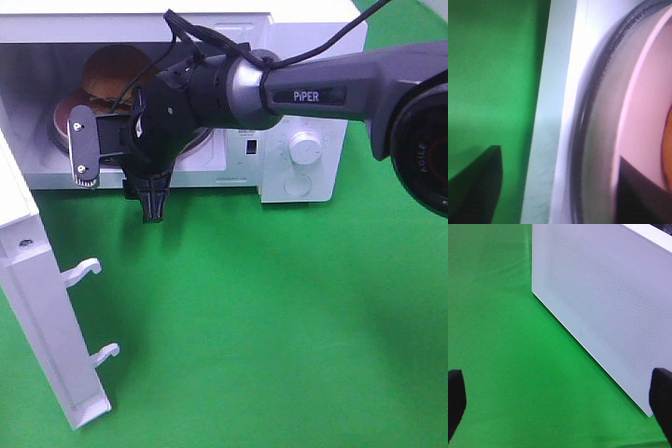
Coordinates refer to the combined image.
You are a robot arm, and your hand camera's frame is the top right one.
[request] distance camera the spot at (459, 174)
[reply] 8.4 cm.
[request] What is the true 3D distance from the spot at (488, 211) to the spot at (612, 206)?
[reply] 5.3 cm.
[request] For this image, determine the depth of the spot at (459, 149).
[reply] 13.5 cm.
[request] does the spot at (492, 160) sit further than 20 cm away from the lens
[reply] Nope.
